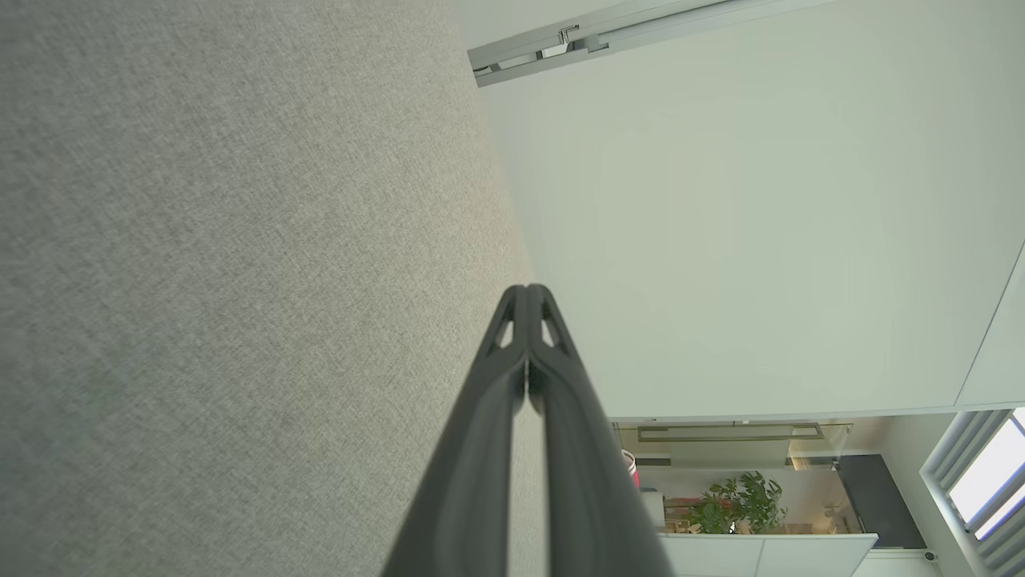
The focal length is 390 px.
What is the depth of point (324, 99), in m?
0.180
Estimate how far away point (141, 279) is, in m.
0.114
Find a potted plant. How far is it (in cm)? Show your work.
Position in the image: (737, 501)
Edges: (697, 502), (778, 502)
Apparent size = 778 − 697 = 81 px
Actual size ≈ 67.2 cm
Depth = focal length × actual size ÷ apparent size = 390 × 67.2 ÷ 81 = 323.6 cm
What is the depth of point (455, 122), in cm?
30.8
